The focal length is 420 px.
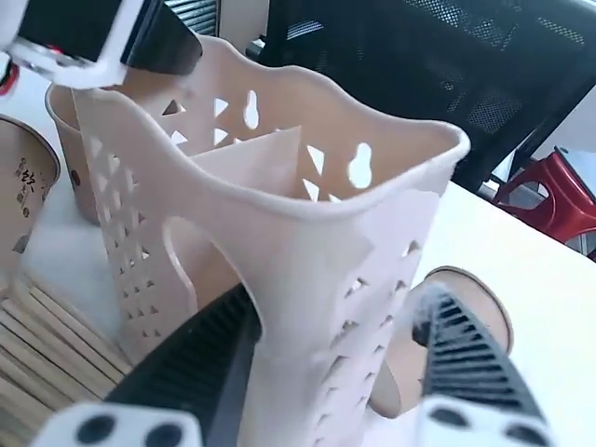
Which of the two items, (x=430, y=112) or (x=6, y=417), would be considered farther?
(x=430, y=112)

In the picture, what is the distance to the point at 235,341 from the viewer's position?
0.10 meters

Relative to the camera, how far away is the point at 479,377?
0.09m

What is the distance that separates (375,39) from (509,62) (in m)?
0.20

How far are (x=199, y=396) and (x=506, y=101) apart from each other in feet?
2.22

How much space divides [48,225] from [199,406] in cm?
25.7

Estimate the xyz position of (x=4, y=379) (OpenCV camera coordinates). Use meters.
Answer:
(-0.161, 0.083, 0.221)

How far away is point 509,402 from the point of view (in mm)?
81

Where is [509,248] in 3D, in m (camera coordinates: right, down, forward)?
(0.207, 0.025, 0.429)

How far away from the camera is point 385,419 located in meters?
0.27

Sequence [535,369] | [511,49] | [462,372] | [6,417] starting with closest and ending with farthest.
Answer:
[462,372]
[6,417]
[535,369]
[511,49]

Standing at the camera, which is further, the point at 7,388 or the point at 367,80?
the point at 367,80

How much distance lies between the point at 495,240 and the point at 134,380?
0.41 meters

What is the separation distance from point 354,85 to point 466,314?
664mm

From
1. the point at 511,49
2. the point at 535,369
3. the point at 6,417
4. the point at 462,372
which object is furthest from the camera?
the point at 511,49

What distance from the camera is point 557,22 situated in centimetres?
54.0

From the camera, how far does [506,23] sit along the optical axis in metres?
0.57

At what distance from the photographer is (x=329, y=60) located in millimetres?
715

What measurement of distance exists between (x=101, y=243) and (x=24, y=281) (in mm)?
52

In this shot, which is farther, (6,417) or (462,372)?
(6,417)

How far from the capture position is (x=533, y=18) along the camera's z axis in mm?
548

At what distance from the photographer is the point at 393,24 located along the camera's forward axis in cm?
63.1

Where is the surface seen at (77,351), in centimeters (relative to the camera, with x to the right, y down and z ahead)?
(-13.2, 7.4, 24.3)
